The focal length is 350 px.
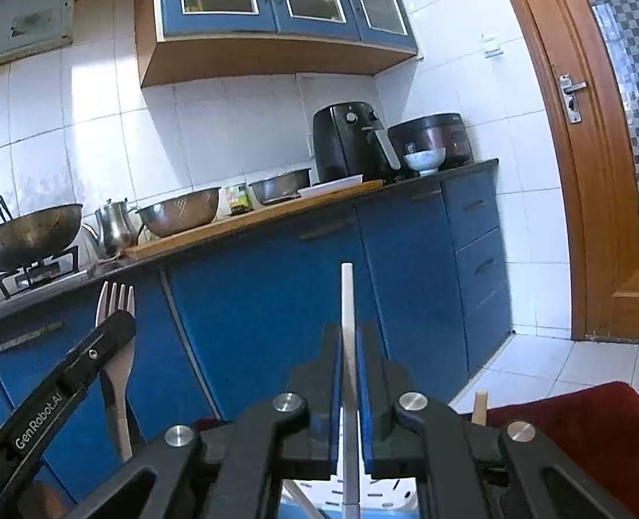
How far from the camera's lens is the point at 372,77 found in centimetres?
158.2

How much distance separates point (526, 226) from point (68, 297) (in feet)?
4.89

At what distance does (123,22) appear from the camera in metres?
0.90

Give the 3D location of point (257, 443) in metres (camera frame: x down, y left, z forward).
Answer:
(0.039, 0.014, 0.067)

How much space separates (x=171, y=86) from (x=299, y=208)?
750 millimetres

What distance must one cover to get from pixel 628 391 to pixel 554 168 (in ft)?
3.65

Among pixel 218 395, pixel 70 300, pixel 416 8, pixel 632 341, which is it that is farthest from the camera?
pixel 416 8

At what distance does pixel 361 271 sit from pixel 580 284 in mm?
958

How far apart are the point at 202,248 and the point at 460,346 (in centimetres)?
94.6

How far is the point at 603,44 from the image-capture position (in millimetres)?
735

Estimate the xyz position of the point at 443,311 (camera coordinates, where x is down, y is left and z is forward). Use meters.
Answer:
(0.172, -0.396, 1.076)

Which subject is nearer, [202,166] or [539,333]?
[202,166]

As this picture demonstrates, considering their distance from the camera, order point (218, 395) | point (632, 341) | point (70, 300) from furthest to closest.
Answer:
point (632, 341) → point (218, 395) → point (70, 300)

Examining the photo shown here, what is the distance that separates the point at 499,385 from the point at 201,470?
4.418 ft

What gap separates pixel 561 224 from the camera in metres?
1.13

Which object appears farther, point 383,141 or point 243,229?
point 383,141

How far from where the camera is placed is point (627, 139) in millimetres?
806

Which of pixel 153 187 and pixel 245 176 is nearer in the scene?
pixel 153 187

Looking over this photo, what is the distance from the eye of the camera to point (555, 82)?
0.94 meters

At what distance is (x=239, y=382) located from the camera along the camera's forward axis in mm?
674

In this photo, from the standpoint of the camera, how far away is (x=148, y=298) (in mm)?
572

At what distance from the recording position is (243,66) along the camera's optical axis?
110.6 centimetres

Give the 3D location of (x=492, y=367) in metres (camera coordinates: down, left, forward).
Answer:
(0.447, -0.691, 1.259)
